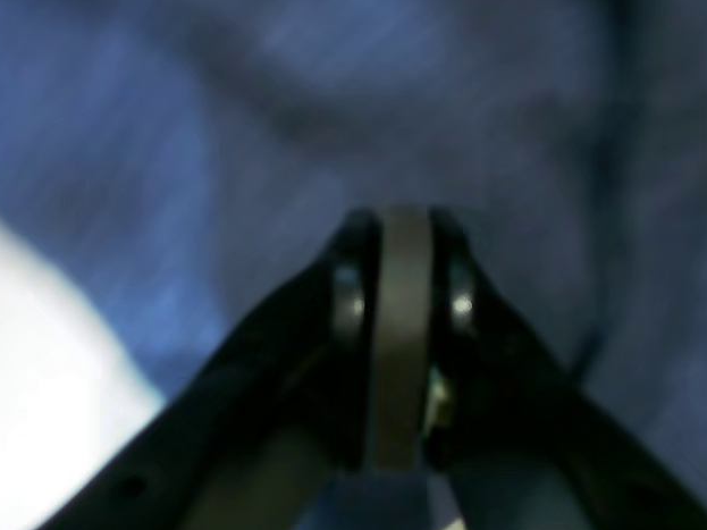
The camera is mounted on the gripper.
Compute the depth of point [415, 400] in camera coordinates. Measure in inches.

3.7 in

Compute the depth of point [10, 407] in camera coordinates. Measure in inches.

5.5 in

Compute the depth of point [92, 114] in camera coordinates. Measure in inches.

5.2 in

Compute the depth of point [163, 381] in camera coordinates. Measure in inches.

5.5 in

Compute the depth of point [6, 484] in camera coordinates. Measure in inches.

5.6 in

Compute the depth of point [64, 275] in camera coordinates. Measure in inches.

5.4 in

